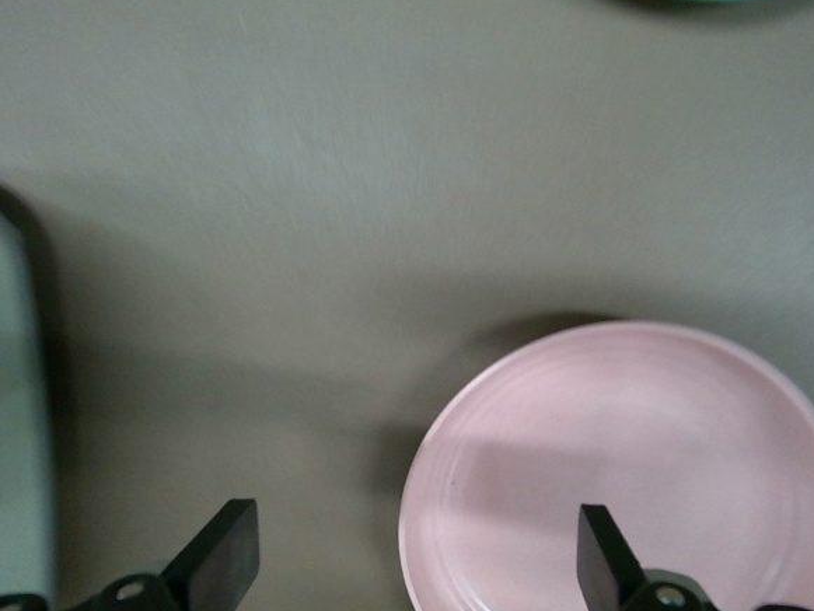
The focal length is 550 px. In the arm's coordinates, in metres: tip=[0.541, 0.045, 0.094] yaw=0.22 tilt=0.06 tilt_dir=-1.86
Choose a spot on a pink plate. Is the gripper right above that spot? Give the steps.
Pink plate: pixel (654, 421)
Where the gripper would land: (434, 442)
Offset right in the image: about 0.103 m
Offset up in the image: about 0.004 m
Image right, in the arm's axes = (cos(yaw), sin(yaw)) = (cos(0.22), sin(0.22)) = (0.976, 0.218)
Image up, in the arm's axes = (-sin(yaw), cos(yaw)) = (-0.218, 0.976)
Move = offset right * image right + offset up * image up = 0.103 * (0.976, 0.218) + 0.004 * (-0.218, 0.976) = (0.100, 0.026) m
Target = tip + move = (0.541, 0.045) + (0.100, 0.026) = (0.641, 0.071) m
Length of the move = sqrt(0.100^2 + 0.026^2) = 0.103 m
Lined up (within 0.02 m)? 0.103 >= 0.02, so no
